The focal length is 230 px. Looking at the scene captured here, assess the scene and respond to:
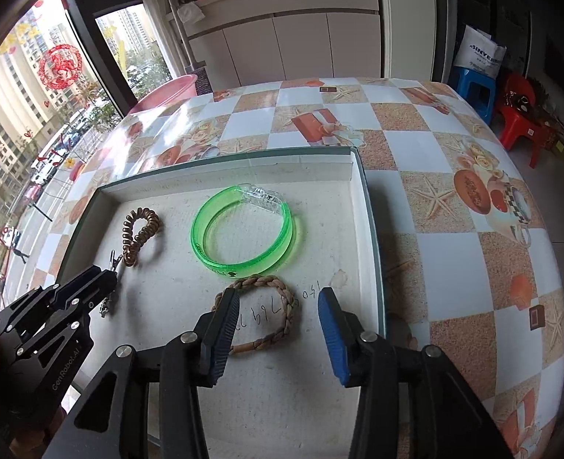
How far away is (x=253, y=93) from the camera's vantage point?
0.315 m

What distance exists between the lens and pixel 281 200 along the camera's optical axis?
0.165 meters

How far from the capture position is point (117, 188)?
0.207m

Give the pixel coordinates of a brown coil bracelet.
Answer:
(141, 235)

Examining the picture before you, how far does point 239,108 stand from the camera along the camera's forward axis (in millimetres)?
294

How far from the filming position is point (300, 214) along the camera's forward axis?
0.170 m

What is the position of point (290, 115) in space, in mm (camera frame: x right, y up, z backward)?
(11, 142, -257)

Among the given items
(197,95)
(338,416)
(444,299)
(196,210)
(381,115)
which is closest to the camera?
(338,416)

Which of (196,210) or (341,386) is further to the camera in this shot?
(196,210)

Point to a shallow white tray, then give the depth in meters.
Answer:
(361,193), 0.141 meters

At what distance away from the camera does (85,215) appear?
19.1 cm

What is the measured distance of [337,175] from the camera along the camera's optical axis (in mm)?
177

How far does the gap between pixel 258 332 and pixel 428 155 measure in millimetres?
221

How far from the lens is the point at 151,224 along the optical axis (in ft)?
0.587

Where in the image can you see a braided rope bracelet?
(263, 310)

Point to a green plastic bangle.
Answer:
(243, 231)

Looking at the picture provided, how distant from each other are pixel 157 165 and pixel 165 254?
0.152 metres

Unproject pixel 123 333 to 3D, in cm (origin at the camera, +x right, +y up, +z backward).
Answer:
(-13.1, -8.5, -13.8)

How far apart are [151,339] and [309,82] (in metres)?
0.395

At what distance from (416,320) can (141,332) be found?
0.197 m

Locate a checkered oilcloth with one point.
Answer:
(449, 215)

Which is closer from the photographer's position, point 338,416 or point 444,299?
point 338,416
